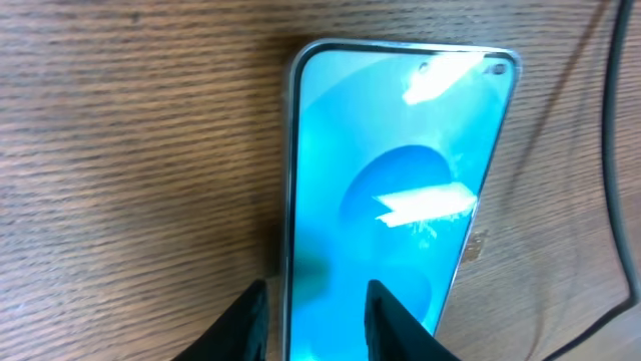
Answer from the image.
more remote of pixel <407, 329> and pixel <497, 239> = Pixel <497, 239>
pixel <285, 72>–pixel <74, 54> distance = 0.04 meters
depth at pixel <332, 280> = 0.10 meters
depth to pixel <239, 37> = 0.07 meters
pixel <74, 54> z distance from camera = 0.06 meters
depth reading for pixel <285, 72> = 0.08 meters
